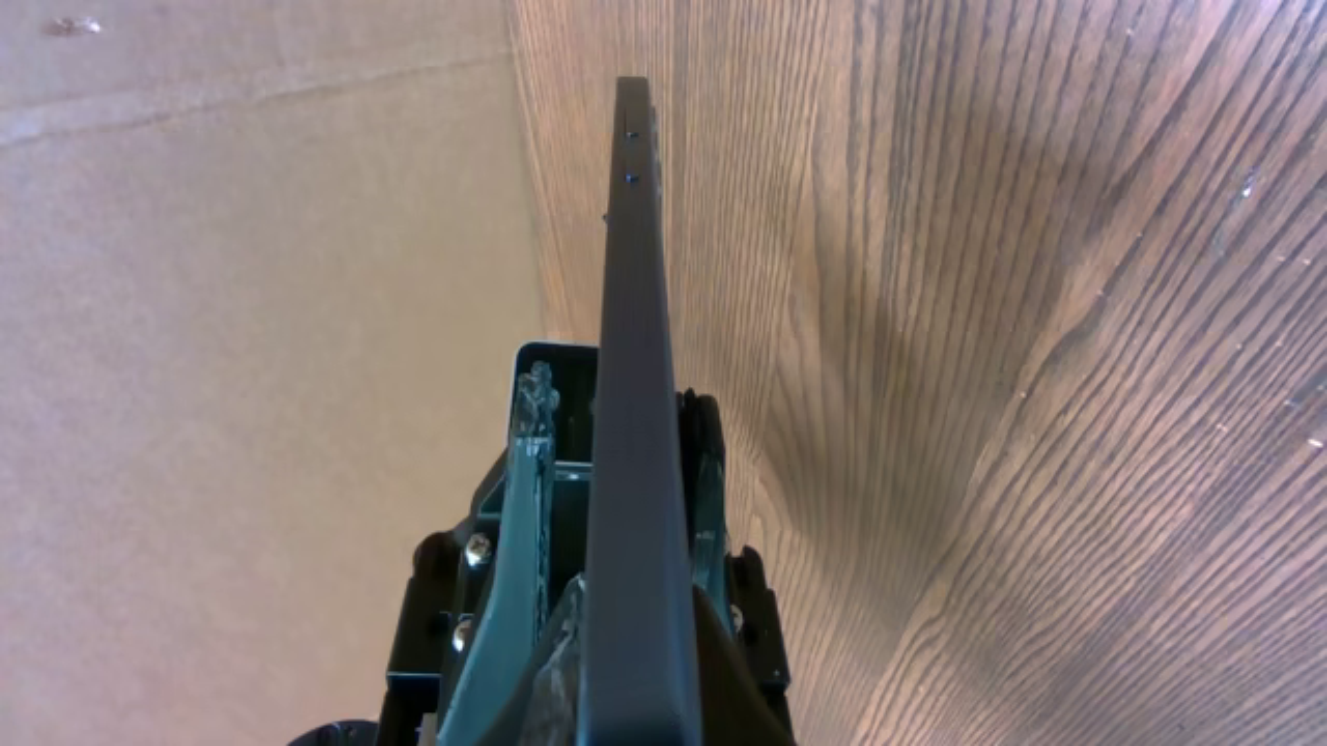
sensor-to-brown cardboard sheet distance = 42.9 cm
